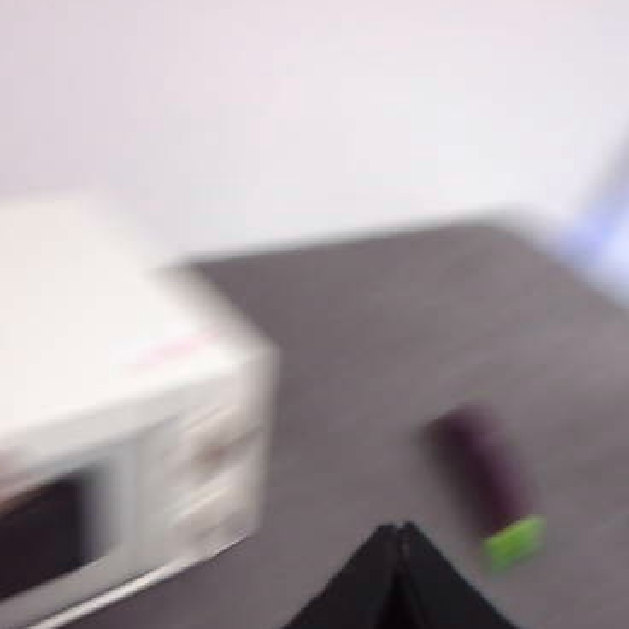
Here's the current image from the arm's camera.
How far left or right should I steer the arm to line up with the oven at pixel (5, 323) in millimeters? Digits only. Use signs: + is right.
-207

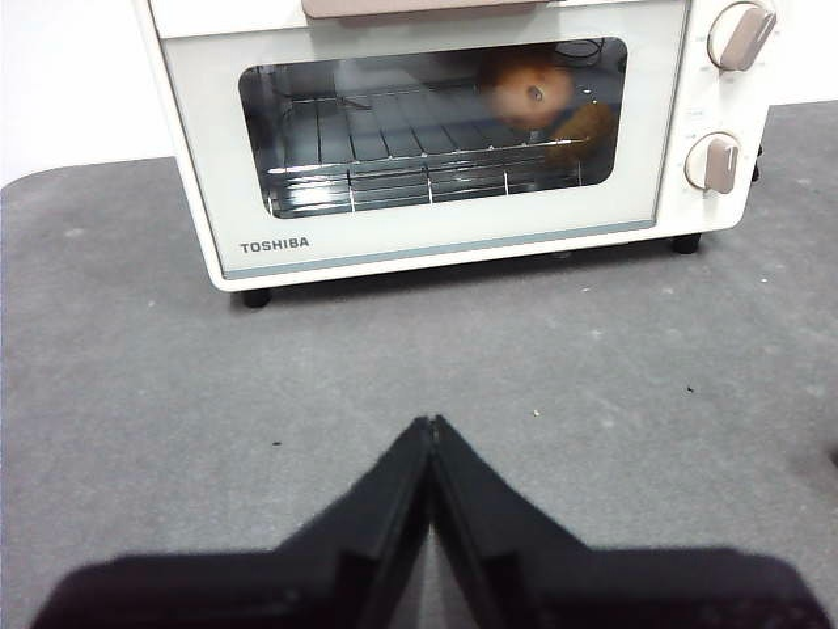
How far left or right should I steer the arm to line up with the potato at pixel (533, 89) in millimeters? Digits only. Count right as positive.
59

